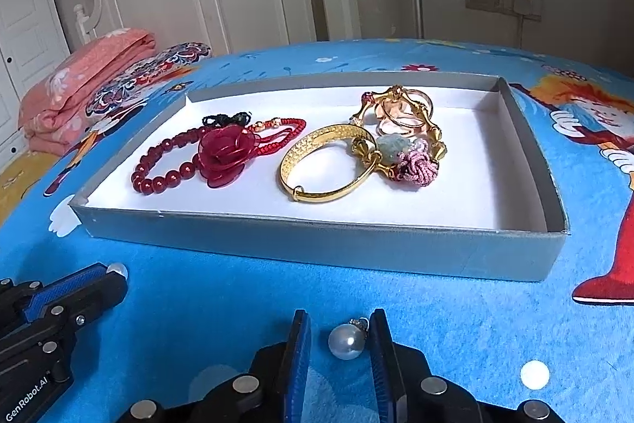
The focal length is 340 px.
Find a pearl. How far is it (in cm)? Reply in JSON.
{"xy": [348, 338], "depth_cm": 12.0}
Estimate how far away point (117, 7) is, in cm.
91.9
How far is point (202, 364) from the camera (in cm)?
12.8
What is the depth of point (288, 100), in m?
0.267
